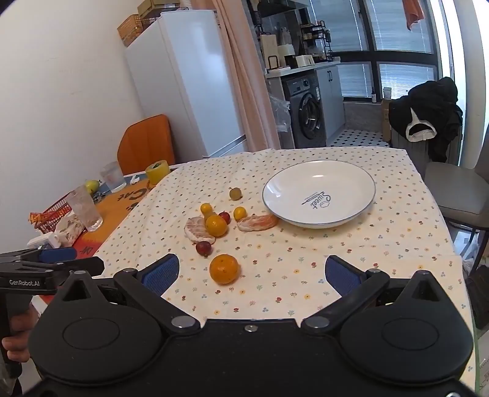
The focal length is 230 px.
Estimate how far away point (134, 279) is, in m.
0.077
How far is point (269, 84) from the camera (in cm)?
157.3
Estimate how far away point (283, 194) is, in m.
0.443
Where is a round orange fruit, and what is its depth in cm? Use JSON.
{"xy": [224, 269], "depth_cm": 30.0}
